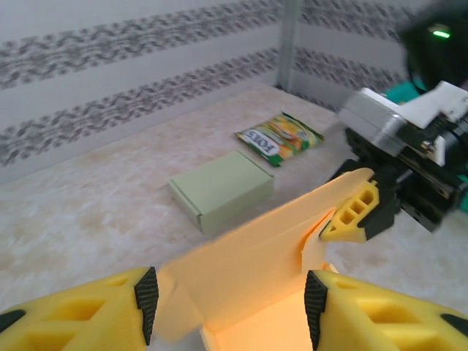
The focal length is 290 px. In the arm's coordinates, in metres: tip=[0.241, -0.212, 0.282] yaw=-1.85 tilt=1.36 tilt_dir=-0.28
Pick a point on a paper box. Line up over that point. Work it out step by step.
Paper box: at (236, 288)
Spot straight below the gripper: below the picture
Gap right in the picture ≈ 0.006 m
Gap up in the picture ≈ 0.089 m
Picture right, in the arm's axes = (cos(yaw), sin(yaw)) = (cos(-1.85), sin(-1.85)) = (-0.276, -0.961)
Picture up, in the arm's axes = (-sin(yaw), cos(yaw)) = (0.961, -0.276)
Move = gap right × picture right + gap up × picture up = 0.006 × (-0.276, -0.961) + 0.089 × (0.961, -0.276) = (0.084, -0.030) m
New position = tip + move = (0.241, -0.212) + (0.084, -0.030) = (0.325, -0.242) m
Length of the move = √(0.084² + (-0.030)²) = 0.089 m
Lined up before the move (within 0.02 m)? 0.089 ≥ 0.02, so no
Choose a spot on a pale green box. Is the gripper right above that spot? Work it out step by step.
Pale green box: at (215, 190)
Spot straight below the gripper: below the picture
Gap right in the picture ≈ -0.023 m
Gap up in the picture ≈ 0.303 m
Picture right, in the arm's axes = (cos(yaw), sin(yaw)) = (cos(-1.85), sin(-1.85)) = (-0.276, -0.961)
Picture up, in the arm's axes = (-sin(yaw), cos(yaw)) = (0.961, -0.276)
Move = gap right × picture right + gap up × picture up = -0.023 × (-0.276, -0.961) + 0.303 × (0.961, -0.276) = (0.298, -0.062) m
New position = tip + move = (0.241, -0.212) + (0.298, -0.062) = (0.539, -0.274) m
Length of the move = √(0.298² + (-0.062)²) = 0.304 m
Lined up (within 0.02 m)? 0.304 ≥ 0.02, so no
